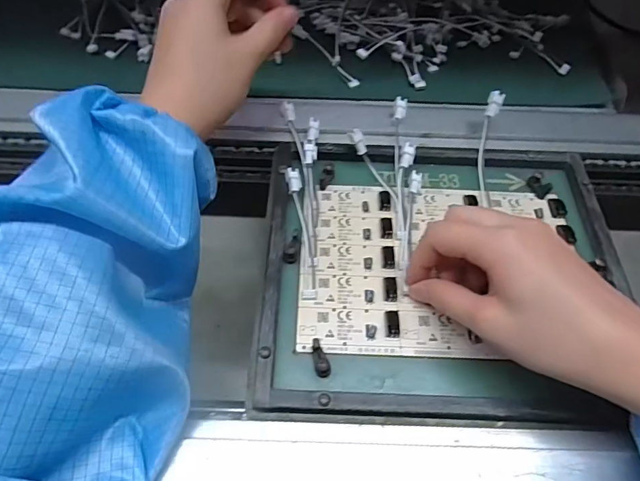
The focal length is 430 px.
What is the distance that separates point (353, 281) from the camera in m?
0.290

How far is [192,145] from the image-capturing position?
0.221 m

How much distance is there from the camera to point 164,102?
0.248 m

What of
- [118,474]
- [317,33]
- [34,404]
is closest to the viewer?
[34,404]

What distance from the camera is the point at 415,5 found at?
1.381 feet

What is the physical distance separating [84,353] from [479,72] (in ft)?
1.268

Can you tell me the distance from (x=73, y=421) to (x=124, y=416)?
0.038 m

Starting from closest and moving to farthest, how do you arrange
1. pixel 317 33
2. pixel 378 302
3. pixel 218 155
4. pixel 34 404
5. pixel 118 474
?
pixel 34 404
pixel 118 474
pixel 378 302
pixel 218 155
pixel 317 33

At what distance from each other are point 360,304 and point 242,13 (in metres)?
0.213

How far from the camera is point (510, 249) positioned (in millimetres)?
217

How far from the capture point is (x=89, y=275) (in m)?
0.198

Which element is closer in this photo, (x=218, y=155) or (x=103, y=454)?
(x=103, y=454)

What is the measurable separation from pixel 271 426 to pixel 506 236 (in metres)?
0.165

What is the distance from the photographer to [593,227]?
1.006 ft

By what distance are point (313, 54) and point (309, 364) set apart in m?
0.292

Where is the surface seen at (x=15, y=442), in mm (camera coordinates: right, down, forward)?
(-123, 81, 172)

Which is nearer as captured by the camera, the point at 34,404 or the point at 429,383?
the point at 34,404

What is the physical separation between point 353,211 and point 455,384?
0.448ft

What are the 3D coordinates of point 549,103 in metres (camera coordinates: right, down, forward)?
(0.203, -0.121, 0.380)

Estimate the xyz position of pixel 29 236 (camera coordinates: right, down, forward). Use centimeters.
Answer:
(-13.5, -0.2, 19.8)

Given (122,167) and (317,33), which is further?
(317,33)

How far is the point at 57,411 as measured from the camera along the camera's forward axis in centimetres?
18.2

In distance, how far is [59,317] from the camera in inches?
7.36
